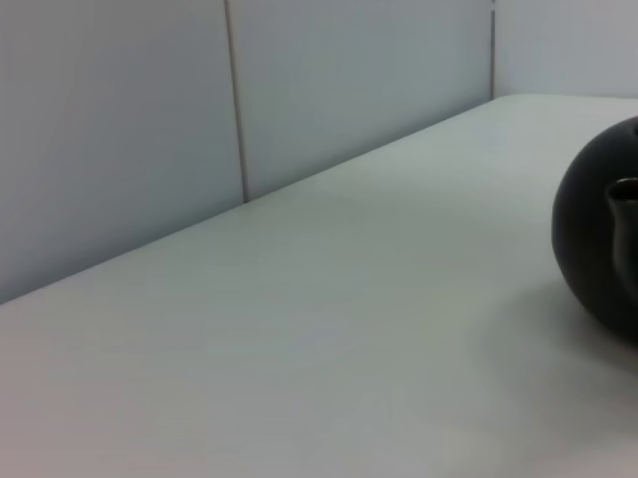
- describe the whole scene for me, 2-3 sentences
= The view is mostly an empty, smooth white surface, with light grey panels split by thin vertical seams along the back. On the right, a dark, rounded object with a short protruding part is cut off by the frame. There's a soft shadow on the surface near it.
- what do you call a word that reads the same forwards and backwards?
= It's called a palindrome.
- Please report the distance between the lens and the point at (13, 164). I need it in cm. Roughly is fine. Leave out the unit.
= 42
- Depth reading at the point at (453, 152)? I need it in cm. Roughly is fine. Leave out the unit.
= 65
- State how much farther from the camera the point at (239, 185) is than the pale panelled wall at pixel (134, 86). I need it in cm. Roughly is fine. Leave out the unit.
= 9
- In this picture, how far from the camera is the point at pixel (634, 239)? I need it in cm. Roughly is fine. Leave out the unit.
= 26
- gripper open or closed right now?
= Can't tell, no clear gripper jaws in view.
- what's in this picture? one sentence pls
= A plain white surface with pale grey panels behind it, and a dark rounded object partly cut off at the right edge.
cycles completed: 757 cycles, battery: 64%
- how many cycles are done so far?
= 757 cycles have been completed.
